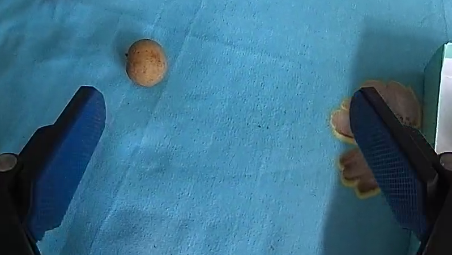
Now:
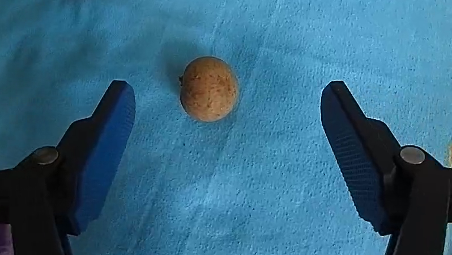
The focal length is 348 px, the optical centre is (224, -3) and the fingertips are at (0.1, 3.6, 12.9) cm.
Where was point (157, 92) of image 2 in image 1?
[111, 67]
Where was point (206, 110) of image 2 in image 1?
[142, 75]
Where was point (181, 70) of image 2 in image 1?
[127, 48]
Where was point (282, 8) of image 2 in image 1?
[205, 7]
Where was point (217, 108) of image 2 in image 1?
[150, 74]
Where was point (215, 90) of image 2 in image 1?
[149, 60]
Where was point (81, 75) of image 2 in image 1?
[54, 56]
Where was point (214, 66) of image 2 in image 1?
[149, 44]
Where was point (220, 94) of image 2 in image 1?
[152, 64]
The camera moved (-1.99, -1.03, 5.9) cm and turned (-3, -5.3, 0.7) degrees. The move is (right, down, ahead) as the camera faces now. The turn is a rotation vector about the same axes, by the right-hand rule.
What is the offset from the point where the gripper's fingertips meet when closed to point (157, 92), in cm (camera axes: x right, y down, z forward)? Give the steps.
Match in image 1: (111, 67)
Lens distortion: small
Without the rotation = (111, 67) rotated by (3, 5.3, -0.7) degrees = (147, 48)
Shift in y = 48 − 92 = -44 px
Pixels from centre = 48 − (-3) = 51 px
Depth = (focal length × move down − pixels from centre × move ahead) / shift = (348 × (-1.03) − 51 × 5.9) / (-44) = (-358.44 − 300.9) / (-44) = -659.34 / (-44) = 15.0 cm
Right of the camera ≈ -3.0 cm
Down from the camera ≈ 4.3 cm
From the fingertips = (right, down, depth) − fingertips = (-3.0, 4.3, 15.0) − (0.1, 3.6, 12.9) = (-3.1, 0.7, 2.1) cm
Would closing now pinch that exact spot? no
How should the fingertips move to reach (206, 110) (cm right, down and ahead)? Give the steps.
Match in image 1: (142, 75)
Lens distortion: small
Without the rotation = (142, 75) rotated by (3, 5.3, -0.7) degrees = (177, 56)
Shift in y = 56 − 110 = -54 px
Pixels from centre = 56 − (-3) = 59 px
Depth = (focal length × move down − pixels from centre × move ahead) / shift = (348 × (-1.03) − 59 × 5.9) / (-54) = (-358.44 − 348.1) / (-54) = -706.54 / (-54) = 13.1 cm
Right of the camera = (x − centre x) × depth / focal length = (206 − 224) × 13.1 / 348 = -0.7 cm
Down from the camera = (y − centre y) × depth / focal length = (110 − (-3)) × 13.1 / 348 = 4.3 cm
From the fingertips = (right, down, depth) − fingertips = (-0.7, 4.3, 13.1) − (0.1, 3.6, 12.9) = (-0.8, 0.7, 0.2) cm
Would closing now pinch that exact spot? yes
